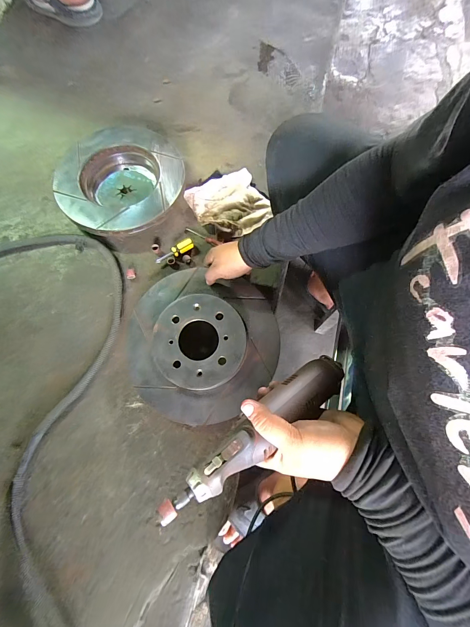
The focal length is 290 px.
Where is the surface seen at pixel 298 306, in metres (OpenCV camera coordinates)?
(0.177, -0.018, 0.808)

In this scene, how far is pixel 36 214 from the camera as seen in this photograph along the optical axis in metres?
0.602

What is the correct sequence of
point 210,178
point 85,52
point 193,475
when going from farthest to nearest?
point 85,52
point 210,178
point 193,475

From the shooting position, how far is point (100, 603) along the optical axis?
0.398 meters

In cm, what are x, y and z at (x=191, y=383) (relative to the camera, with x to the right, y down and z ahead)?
(-6.7, 10.7, 44.7)

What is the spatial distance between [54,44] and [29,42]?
78mm

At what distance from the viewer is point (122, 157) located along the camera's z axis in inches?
24.72

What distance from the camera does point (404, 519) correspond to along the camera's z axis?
0.220 meters

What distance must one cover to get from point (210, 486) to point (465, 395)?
0.198 m

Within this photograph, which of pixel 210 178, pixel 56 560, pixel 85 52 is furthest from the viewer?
pixel 85 52

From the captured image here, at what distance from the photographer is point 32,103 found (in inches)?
28.16

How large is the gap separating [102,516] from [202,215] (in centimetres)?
54.7

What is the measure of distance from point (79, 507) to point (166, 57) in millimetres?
1022

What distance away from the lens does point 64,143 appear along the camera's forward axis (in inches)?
26.03

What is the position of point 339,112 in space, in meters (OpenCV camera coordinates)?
(0.376, -0.723, 1.051)

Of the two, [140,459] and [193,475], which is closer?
[193,475]

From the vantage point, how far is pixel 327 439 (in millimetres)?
245

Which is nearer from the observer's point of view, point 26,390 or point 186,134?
point 26,390

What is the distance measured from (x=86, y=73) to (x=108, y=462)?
2.981ft

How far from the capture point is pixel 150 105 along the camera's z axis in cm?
71.1

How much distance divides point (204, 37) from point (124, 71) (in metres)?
0.256

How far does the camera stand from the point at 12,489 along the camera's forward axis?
0.441 metres

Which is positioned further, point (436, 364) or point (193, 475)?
point (193, 475)
